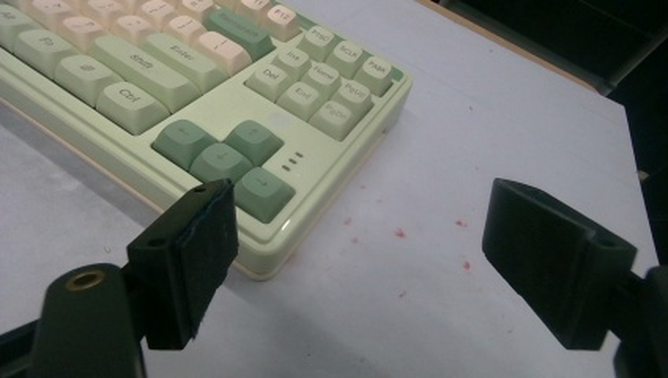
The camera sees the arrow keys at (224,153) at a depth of 133 mm.
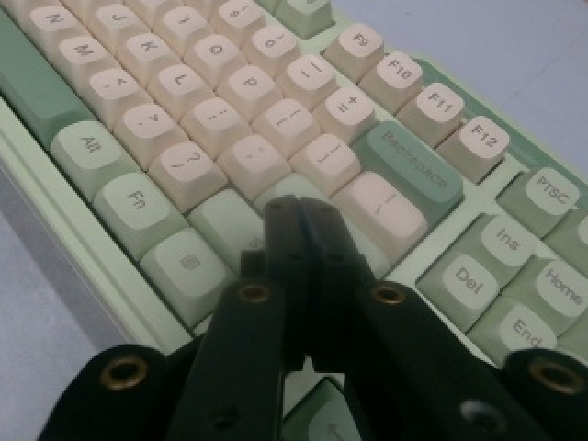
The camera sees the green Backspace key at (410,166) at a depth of 129 mm.
